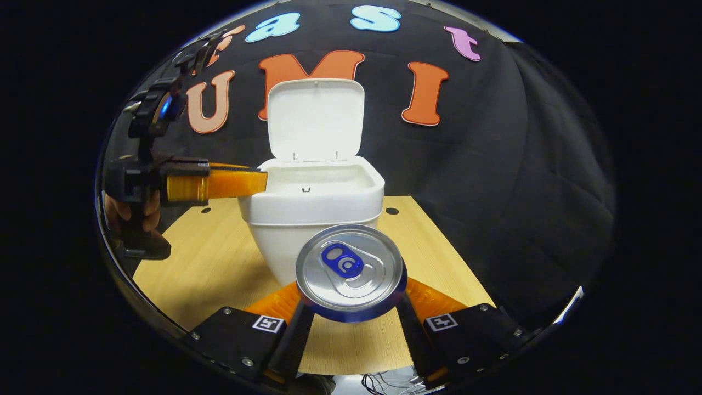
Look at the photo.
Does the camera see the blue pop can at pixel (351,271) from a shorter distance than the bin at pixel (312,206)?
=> Yep.
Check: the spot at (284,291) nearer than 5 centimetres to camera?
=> Nope.
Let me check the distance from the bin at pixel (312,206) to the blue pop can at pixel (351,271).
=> 113 millimetres.
